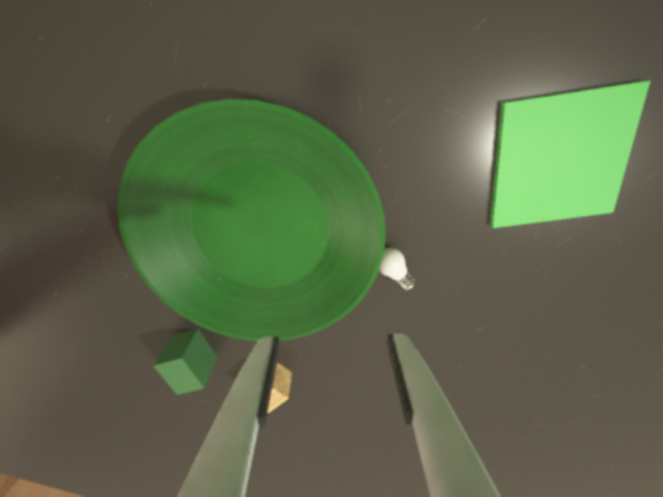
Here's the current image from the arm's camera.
Q: How far is the spot at <159, 39> from me, looking through this camera (cm)? Roughly is fine.
A: 18
Q: Where along the depth axis is the block @ <187, 361>, counting from the camera (cm)? Roughly is fine.
A: 25
Q: Compare the depth of the tile @ <563, 153> and the spot at <319, 333>; which is closer to the camera?
A: tile @ <563, 153>
Q: camera to the spot at <405, 23> distance pls
[cm] Roughly is fine.
A: 17
Q: Please identify which of the plate @ <251, 220> and the spot at <285, 139> is nearest the camera.
A: spot at <285, 139>
Q: What's the camera's distance to the bulb @ <396, 268> (cm)? Roughly is fine.
A: 22
Q: What's the front-to-back distance from the spot at <146, 194> to the spot at <387, 356>, relative to the camera (cm)? Roughly is fine.
A: 9
Q: How much distance separates the camera from the spot at <382, 335> (cm)? Roughly is fine.
A: 28
